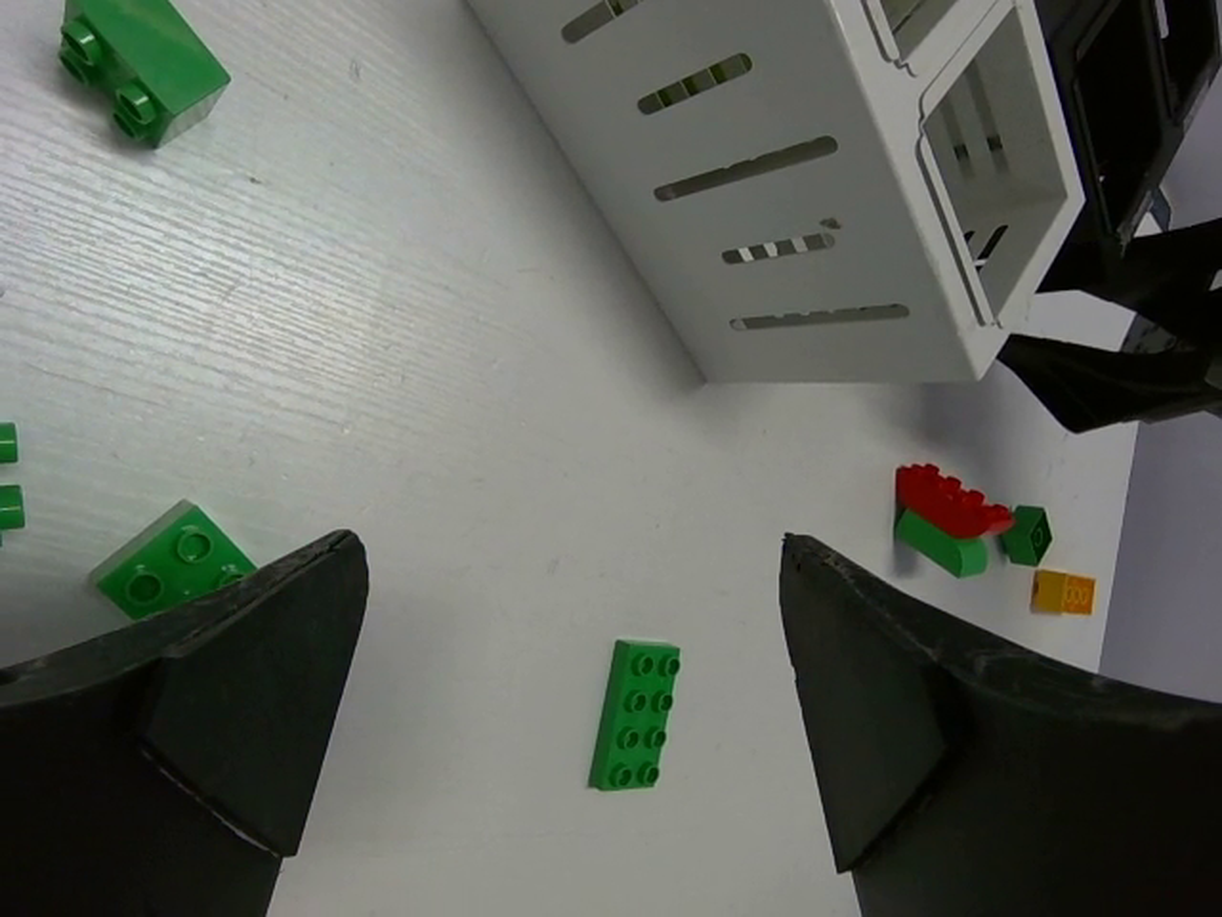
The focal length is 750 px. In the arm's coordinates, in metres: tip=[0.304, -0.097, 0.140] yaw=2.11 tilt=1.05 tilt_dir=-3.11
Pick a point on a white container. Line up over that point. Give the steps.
White container: pixel (833, 182)
Going straight down, the gripper lands at: (331, 507)
Error right in the image: about 0.112 m
Error up in the image: about 0.102 m
Image right, in the arm's axes = (cos(yaw), sin(yaw)) = (cos(2.11), sin(2.11)) = (-0.513, 0.858)
Image up, in the arm's axes = (-sin(yaw), cos(yaw)) = (-0.858, -0.513)
Move = error right * image right + error up * image up = 0.112 * (-0.513, 0.858) + 0.102 * (-0.858, -0.513) = (-0.145, 0.044) m
Goal = tip + move = (0.304, -0.097) + (-0.145, 0.044) = (0.159, -0.053) m
Distance to move = sqrt((-0.145)^2 + 0.044^2) = 0.152 m
Lined up already (within 0.02 m)? 0.152 >= 0.02, so no
